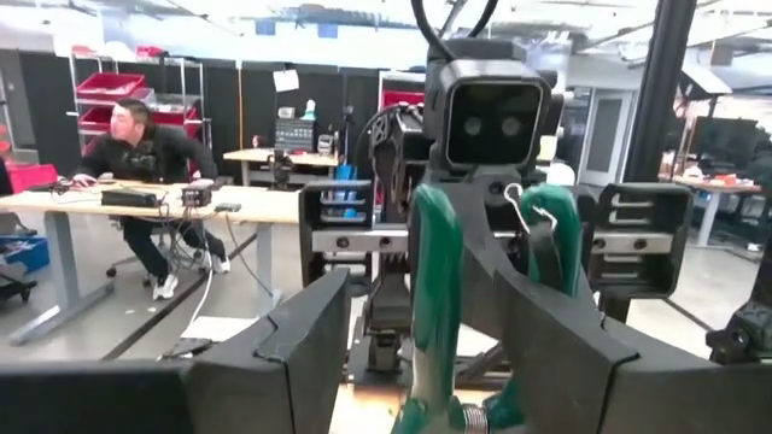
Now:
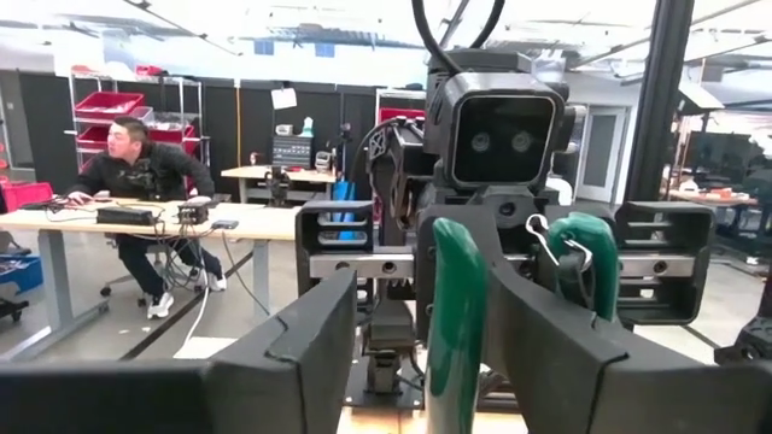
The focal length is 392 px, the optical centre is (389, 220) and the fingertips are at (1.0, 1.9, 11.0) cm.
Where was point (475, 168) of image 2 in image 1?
[468, 150]
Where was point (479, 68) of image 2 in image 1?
[473, 55]
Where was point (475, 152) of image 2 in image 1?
[468, 135]
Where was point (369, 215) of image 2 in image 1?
[369, 195]
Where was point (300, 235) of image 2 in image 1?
[303, 212]
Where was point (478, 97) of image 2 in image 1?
[469, 83]
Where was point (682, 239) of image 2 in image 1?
[662, 218]
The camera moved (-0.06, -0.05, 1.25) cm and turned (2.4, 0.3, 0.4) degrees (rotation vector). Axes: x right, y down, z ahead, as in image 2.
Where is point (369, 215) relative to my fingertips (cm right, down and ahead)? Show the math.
Match in image 1: (369, 195)
Lens distortion: small
With the camera's turn undone = (369, 195) rotated by (-2.4, -0.3, -0.4) degrees = (367, 212)
Disparity in y = 212 − 215 = -3 px, too small to triangulate
Depth by eye ≈ 17.4 cm
Right of the camera = (x − centre x) × depth ÷ focal length = (369 − 389) × 17.4 ÷ 392 = -0.9 cm
Down from the camera = (y − centre y) × depth ÷ focal length = (215 − 220) × 17.4 ÷ 392 = -0.2 cm
Offset = (right, down, depth) − fingertips = (-0.9, -0.2, 17.4) − (1.0, 1.9, 11.0) = (-1.9, -2.1, 6.4) cm
Between the fingers? no
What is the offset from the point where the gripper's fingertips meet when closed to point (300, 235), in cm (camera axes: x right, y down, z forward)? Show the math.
Match in image 1: (303, 212)
Lens distortion: small
With the camera's turn undone = (303, 212) rotated by (-2.4, -0.3, -0.4) degrees = (301, 229)
Disparity in y = 229 − 235 = -6 px, too small to triangulate
Depth by eye ≈ 16.7 cm
Right of the camera = (x − centre x) × depth ÷ focal length = (300 − 389) × 16.7 ÷ 392 = -3.8 cm
Down from the camera = (y − centre y) × depth ÷ focal length = (235 − 220) × 16.7 ÷ 392 = 0.6 cm
Offset = (right, down, depth) − fingertips = (-3.8, 0.6, 16.7) − (1.0, 1.9, 11.0) = (-4.8, -1.3, 5.7) cm
Between the fingers? no
